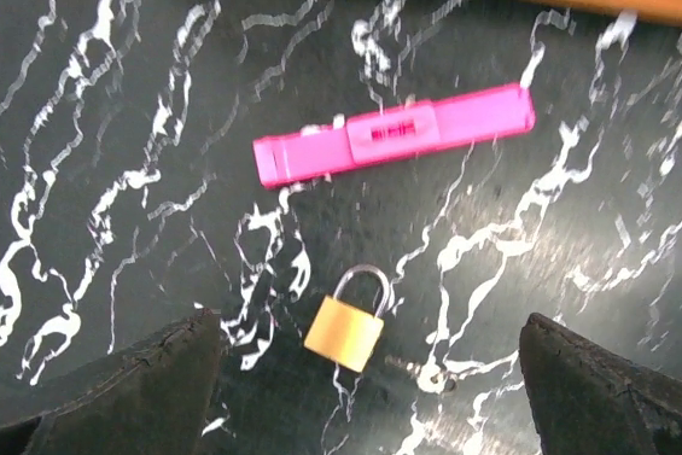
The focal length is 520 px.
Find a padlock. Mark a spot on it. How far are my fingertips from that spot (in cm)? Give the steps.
Where the fingertips would meet: pixel (367, 325), depth ≈ 14.9 cm
Padlock: pixel (344, 331), depth ≈ 29.3 cm
Forward = object depth - fingertip depth = 29.3 - 14.9 = 14.4 cm
Right of the fingertips ≈ -1.5 cm
Down from the fingertips ≈ 2.0 cm
Straight-line distance = √(forward² + right² + down²) = √(14.4² + (-1.5)² + 2.0²) = 14.6 cm
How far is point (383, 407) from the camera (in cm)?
30.2
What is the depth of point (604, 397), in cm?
9.6
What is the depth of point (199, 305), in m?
0.312
